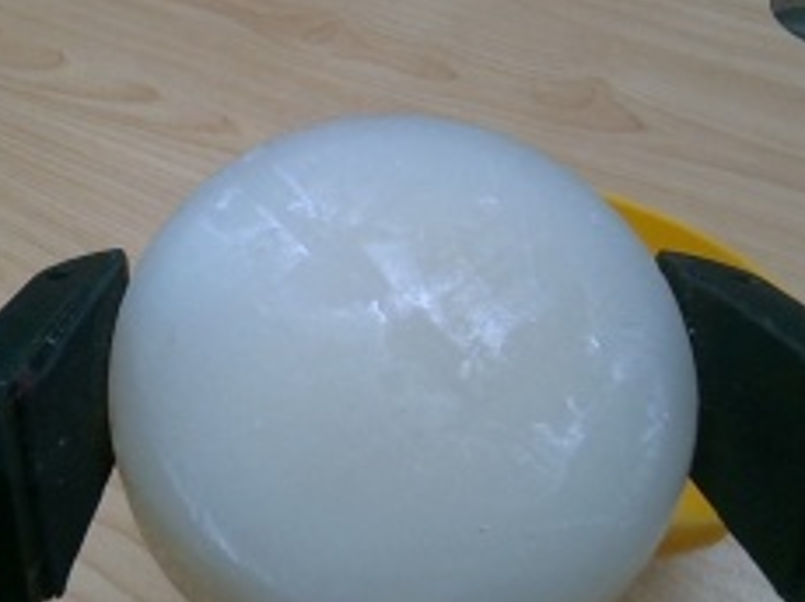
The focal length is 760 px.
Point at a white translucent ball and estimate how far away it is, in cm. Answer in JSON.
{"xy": [404, 376], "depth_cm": 7.7}
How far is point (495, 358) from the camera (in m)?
0.08
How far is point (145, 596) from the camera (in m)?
0.18
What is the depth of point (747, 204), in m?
0.23
